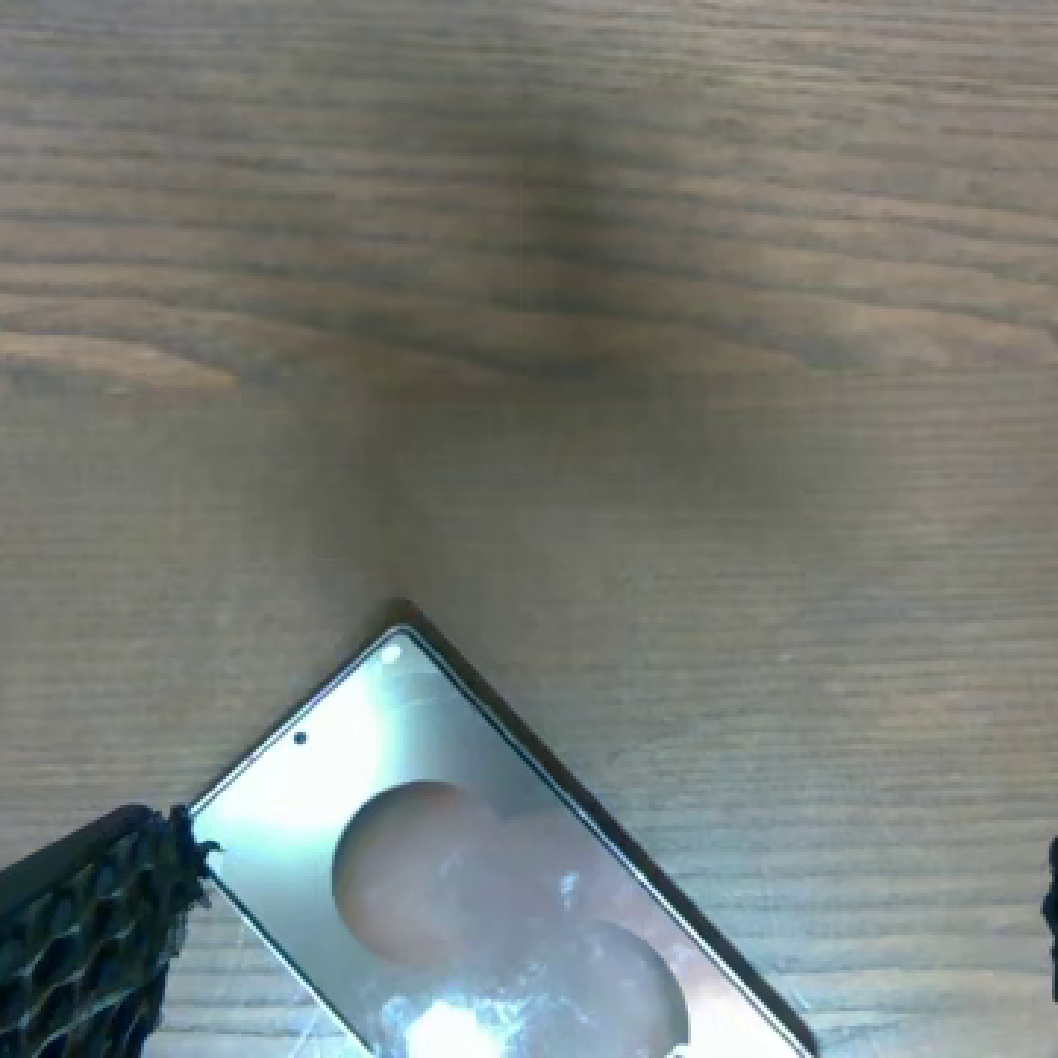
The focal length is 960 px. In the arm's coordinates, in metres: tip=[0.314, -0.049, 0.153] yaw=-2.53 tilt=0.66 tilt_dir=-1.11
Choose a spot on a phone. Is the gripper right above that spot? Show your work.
Phone: pixel (430, 871)
Where the gripper would land: (547, 779)
Gap right in the image ≈ -0.029 m
Gap up in the image ≈ -0.024 m
Image right, in the arm's axes = (cos(yaw), sin(yaw)) = (cos(-2.53), sin(-2.53)) = (-0.819, -0.574)
Image up, in the arm's axes = (-sin(yaw), cos(yaw)) = (0.574, -0.819)
Move = gap right × image right + gap up × image up = -0.029 × (-0.819, -0.574) + (-0.024) × (0.574, -0.819) = (0.010, 0.036) m
Goal = tip + move = (0.314, -0.049) + (0.010, 0.036) = (0.324, -0.013) m
Distance to move = √(0.010² + 0.036²) = 0.037 m
Lined up (within 0.02 m)? 0.037 ≥ 0.02, so no
